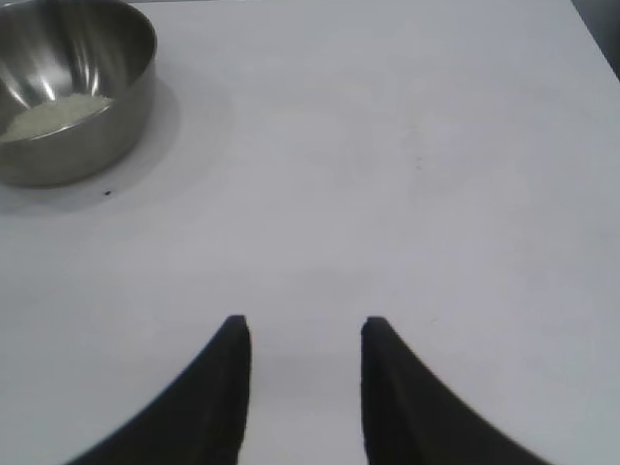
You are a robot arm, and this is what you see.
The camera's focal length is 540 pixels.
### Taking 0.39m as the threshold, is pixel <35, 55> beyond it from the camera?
yes

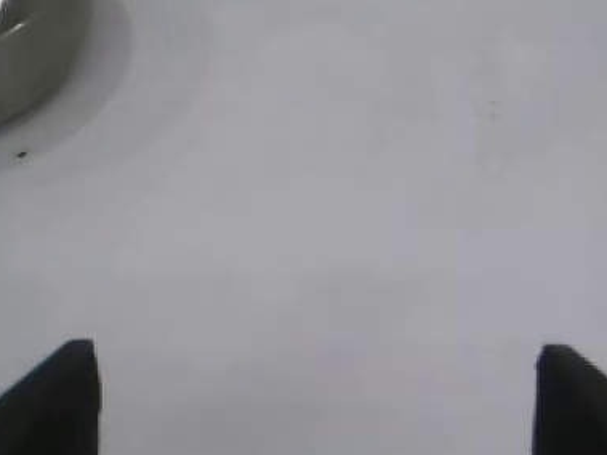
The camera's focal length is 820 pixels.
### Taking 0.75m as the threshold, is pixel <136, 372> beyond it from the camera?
no

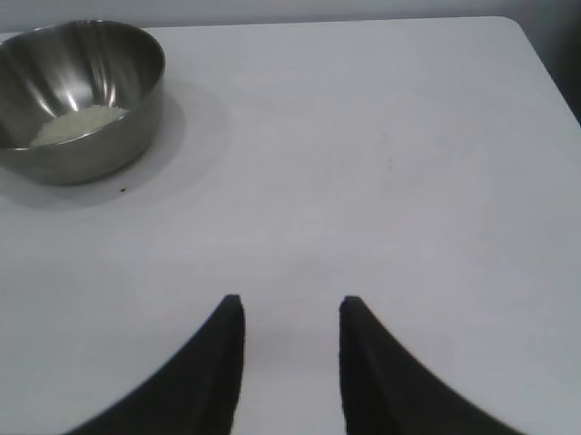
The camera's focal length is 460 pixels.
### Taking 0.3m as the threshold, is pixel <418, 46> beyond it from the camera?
yes

